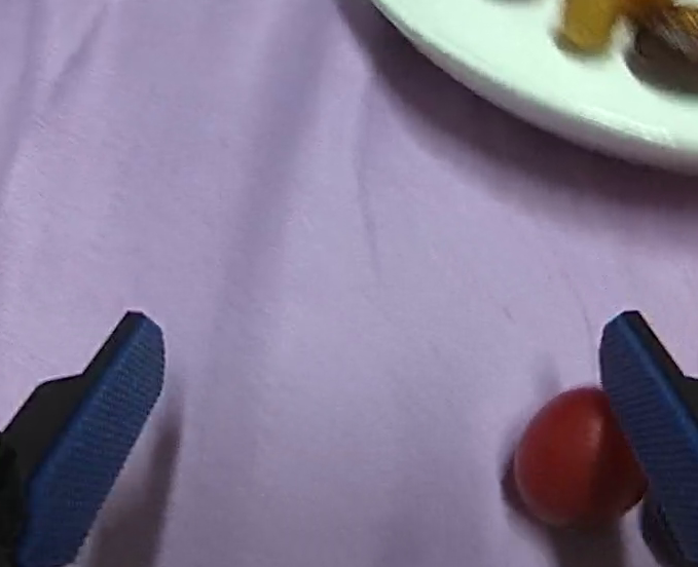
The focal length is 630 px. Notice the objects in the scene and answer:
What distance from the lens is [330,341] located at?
160mm

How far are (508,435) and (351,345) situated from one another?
0.045m

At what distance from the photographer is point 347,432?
0.486 ft

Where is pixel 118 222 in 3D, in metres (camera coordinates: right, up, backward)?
(-0.070, 0.016, -0.184)

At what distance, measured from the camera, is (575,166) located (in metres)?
0.186

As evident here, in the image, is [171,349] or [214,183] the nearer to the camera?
[171,349]

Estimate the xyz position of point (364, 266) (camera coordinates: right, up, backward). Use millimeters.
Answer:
(4, 5, -171)

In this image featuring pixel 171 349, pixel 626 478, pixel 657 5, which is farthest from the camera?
pixel 657 5

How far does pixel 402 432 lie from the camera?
147mm

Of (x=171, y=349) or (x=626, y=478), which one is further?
(x=171, y=349)

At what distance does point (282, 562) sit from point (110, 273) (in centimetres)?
9.3

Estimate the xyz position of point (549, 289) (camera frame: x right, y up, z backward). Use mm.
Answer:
(54, -3, -165)

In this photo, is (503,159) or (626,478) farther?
(503,159)

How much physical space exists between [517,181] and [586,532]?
10.4cm

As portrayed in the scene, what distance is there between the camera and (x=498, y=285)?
16.7 centimetres

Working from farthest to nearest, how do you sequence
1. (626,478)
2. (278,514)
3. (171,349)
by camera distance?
(171,349) > (278,514) > (626,478)

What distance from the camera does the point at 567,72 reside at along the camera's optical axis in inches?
7.86

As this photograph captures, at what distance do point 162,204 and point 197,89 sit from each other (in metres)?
0.052

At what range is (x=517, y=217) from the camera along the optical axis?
17.8 centimetres

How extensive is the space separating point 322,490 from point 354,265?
62 mm

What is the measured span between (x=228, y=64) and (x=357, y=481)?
15.6 centimetres

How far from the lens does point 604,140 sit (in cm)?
15.5

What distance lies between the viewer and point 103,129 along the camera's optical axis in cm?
20.4
